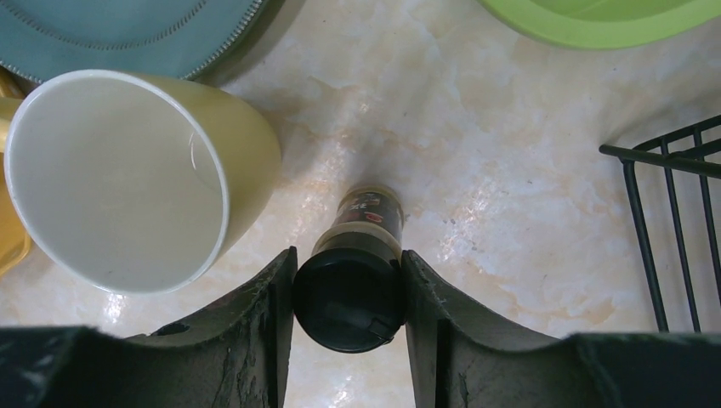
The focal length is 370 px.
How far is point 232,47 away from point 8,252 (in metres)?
0.210

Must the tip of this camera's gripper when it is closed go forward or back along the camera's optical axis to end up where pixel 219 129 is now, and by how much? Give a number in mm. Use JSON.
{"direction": "back", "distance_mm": 19}

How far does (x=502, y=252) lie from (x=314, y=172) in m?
0.126

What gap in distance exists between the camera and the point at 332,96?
21.0 cm

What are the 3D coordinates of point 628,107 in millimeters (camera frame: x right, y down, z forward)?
(147, -54, 199)

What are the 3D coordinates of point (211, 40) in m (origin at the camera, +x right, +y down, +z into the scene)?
(-0.077, -0.086, 0.189)

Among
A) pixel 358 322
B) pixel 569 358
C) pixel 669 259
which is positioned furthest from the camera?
pixel 669 259

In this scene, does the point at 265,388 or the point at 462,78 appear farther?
the point at 462,78

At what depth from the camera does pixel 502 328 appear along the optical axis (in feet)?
0.243

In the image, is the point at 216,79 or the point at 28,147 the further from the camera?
the point at 216,79

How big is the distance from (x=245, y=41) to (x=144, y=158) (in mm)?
86

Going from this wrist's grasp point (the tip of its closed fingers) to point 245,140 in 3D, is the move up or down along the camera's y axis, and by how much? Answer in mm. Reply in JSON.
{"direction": "up", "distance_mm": 47}

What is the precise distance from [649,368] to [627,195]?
20.6cm

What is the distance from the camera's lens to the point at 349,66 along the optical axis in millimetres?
205

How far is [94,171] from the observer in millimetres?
151

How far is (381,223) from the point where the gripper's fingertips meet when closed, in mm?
20

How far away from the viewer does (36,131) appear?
12.7 centimetres

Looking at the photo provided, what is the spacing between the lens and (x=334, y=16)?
0.199 m

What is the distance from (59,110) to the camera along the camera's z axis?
12.7 centimetres

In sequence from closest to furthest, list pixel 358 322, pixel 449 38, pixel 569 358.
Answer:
pixel 569 358 → pixel 358 322 → pixel 449 38

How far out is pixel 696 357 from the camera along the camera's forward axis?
0.033 m

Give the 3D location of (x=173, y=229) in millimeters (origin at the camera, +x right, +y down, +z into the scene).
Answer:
(-89, 11, 174)

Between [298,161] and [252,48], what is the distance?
0.224 ft

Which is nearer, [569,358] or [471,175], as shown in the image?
[569,358]

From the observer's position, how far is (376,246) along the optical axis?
131mm

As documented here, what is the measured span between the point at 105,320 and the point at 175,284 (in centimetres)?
18.7

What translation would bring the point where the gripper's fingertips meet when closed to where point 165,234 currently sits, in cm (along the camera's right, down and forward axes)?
(-8.6, -0.8, 1.9)
